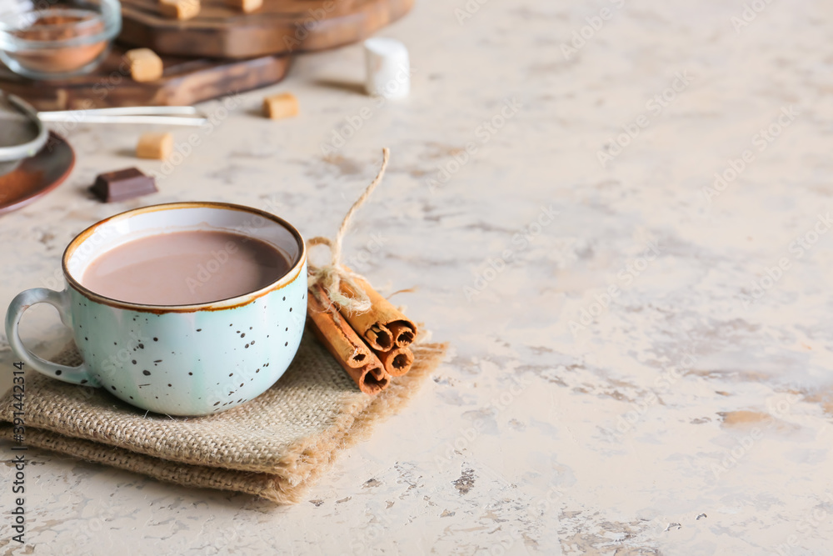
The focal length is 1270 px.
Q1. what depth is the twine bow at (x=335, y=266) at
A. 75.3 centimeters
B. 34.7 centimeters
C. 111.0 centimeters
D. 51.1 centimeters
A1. D

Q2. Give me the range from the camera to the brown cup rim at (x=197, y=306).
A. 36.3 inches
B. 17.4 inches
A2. B

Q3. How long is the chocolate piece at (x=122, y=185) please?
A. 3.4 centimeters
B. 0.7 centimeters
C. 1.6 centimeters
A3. A

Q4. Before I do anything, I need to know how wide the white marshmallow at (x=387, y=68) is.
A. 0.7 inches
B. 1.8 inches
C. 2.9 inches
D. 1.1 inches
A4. D

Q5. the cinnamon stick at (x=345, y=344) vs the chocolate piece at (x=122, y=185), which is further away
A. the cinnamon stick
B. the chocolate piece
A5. B

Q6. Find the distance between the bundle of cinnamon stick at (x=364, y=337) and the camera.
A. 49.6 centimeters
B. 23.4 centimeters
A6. A

